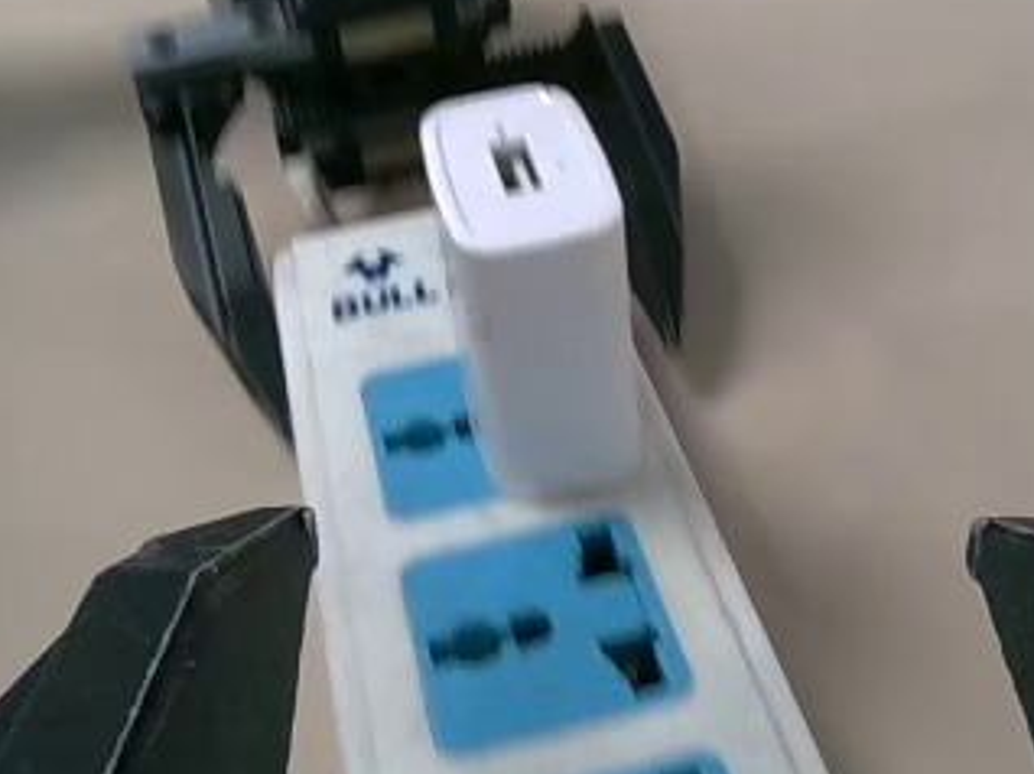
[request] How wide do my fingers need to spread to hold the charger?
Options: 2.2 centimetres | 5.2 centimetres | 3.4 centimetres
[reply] 2.2 centimetres
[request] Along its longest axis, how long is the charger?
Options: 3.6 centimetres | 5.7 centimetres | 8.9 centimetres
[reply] 5.7 centimetres
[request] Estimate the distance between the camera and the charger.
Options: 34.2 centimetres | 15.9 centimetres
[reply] 15.9 centimetres
